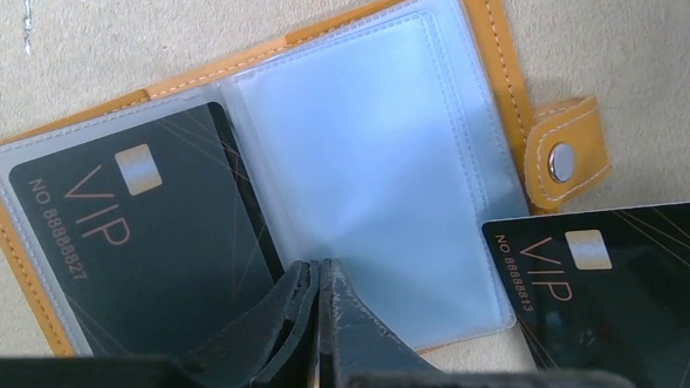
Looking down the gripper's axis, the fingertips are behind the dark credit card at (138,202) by 0.9 cm.
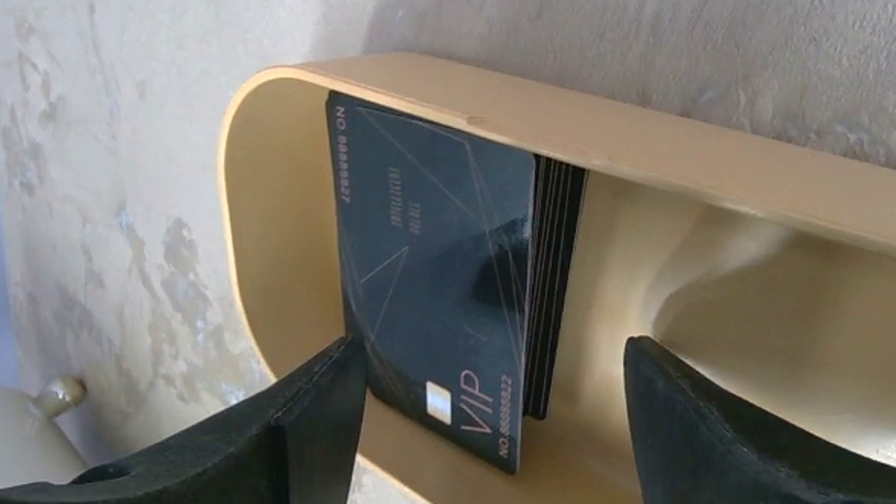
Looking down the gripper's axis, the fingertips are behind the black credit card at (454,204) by 2.2 cm.
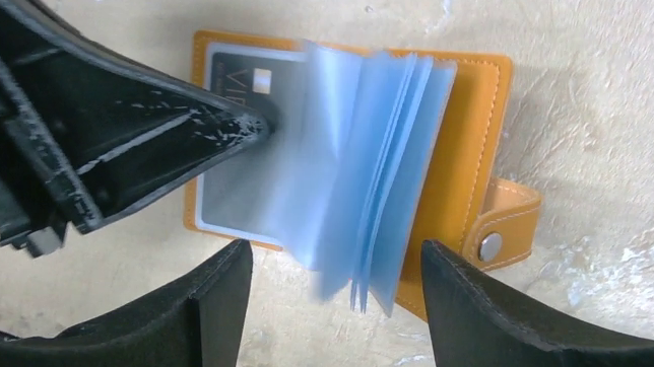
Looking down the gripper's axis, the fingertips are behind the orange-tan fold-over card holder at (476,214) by 0.9 cm.
